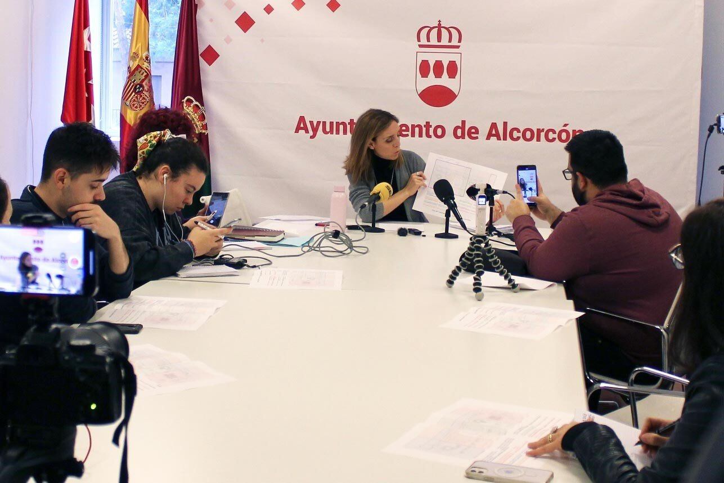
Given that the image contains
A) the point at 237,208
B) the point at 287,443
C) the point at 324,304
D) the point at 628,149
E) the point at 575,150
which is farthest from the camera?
the point at 628,149

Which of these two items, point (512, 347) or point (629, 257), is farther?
point (629, 257)

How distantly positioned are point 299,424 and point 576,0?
3914mm

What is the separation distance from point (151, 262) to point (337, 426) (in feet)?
4.16

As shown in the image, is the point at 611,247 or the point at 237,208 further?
the point at 237,208

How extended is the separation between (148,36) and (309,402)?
378 cm

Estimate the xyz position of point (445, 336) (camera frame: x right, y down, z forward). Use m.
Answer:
(0.21, 0.24, 1.81)

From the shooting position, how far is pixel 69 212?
201cm

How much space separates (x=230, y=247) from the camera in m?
3.00

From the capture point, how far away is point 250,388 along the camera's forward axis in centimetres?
142

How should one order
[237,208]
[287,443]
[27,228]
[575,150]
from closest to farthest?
[27,228]
[287,443]
[575,150]
[237,208]

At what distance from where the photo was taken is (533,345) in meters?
1.76

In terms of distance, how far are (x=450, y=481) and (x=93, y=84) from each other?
4.30 metres

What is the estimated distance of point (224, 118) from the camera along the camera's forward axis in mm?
4750

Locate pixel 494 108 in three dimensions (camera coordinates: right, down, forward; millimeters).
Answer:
(821, -823, 4562)

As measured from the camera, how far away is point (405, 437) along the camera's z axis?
1.22 metres

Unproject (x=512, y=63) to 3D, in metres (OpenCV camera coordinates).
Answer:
(0.93, -1.10, 4.52)

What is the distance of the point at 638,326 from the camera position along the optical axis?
2.32 meters

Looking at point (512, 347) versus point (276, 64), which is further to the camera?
point (276, 64)

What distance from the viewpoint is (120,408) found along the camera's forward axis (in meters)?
0.79

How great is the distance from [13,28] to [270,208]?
1812 millimetres

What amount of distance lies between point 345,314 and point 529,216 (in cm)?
117

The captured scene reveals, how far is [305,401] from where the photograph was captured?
1.36m
